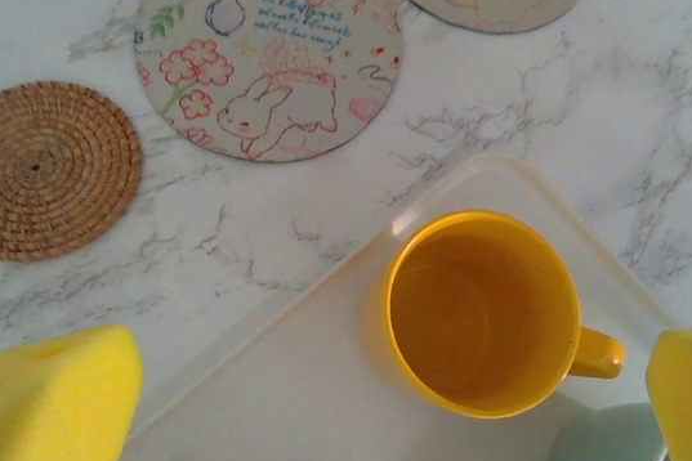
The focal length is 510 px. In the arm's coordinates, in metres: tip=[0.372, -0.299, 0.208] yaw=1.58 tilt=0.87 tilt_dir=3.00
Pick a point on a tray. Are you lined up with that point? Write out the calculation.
Tray: at (289, 425)
Going straight down, the gripper lands at: (334, 369)
Offset right in the image: about -0.022 m
Offset up in the image: about -0.028 m
Image right, in the arm's axes = (cos(yaw), sin(yaw)) = (cos(1.58), sin(1.58)) = (-0.009, 1.000)
Image up, in the arm's axes = (-sin(yaw), cos(yaw)) = (-1.000, -0.009)
Move = offset right * image right + offset up * image up = -0.022 * (-0.009, 1.000) + (-0.028) * (-1.000, -0.009) = (0.028, -0.022) m
New position = tip + move = (0.372, -0.299) + (0.028, -0.022) = (0.400, -0.321) m
Distance to move = sqrt(0.028^2 + (-0.022)^2) = 0.036 m
Lined up (within 0.02 m)? 0.036 >= 0.02, so no
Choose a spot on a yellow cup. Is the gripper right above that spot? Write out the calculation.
Yellow cup: at (472, 323)
Going straight down, the gripper lands at: (334, 369)
Offset right in the image: about 0.076 m
Offset up in the image: about 0.026 m
Image right, in the arm's axes = (cos(yaw), sin(yaw)) = (cos(1.58), sin(1.58)) = (-0.009, 1.000)
Image up, in the arm's axes = (-sin(yaw), cos(yaw)) = (-1.000, -0.009)
Move = offset right * image right + offset up * image up = 0.076 * (-0.009, 1.000) + 0.026 * (-1.000, -0.009) = (-0.027, 0.076) m
New position = tip + move = (0.372, -0.299) + (-0.027, 0.076) = (0.345, -0.223) m
Distance to move = sqrt((-0.027)^2 + 0.076^2) = 0.081 m
Lined up (within 0.02 m)? 0.081 >= 0.02, so no
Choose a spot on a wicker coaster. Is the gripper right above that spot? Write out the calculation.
Wicker coaster: at (59, 150)
Going straight down, the gripper lands at: (334, 369)
Offset right in the image: about -0.163 m
Offset up in the image: about 0.117 m
Image right, in the arm's axes = (cos(yaw), sin(yaw)) = (cos(1.58), sin(1.58)) = (-0.009, 1.000)
Image up, in the arm's axes = (-sin(yaw), cos(yaw)) = (-1.000, -0.009)
Move = offset right * image right + offset up * image up = -0.163 * (-0.009, 1.000) + 0.117 * (-1.000, -0.009) = (-0.116, -0.164) m
New position = tip + move = (0.372, -0.299) + (-0.116, -0.164) = (0.256, -0.463) m
Distance to move = sqrt((-0.116)^2 + (-0.164)^2) = 0.201 m
Lined up (within 0.02 m)? 0.201 >= 0.02, so no
